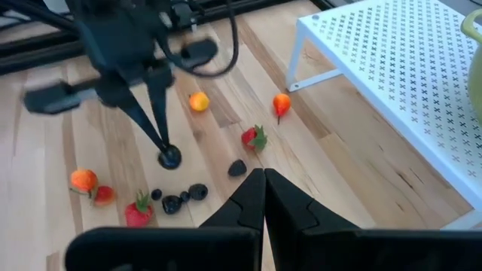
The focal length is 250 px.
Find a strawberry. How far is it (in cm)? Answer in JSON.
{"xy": [138, 213], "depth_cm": 30.2}
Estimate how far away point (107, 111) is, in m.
0.418
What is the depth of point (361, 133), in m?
0.397
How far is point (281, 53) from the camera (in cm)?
50.3
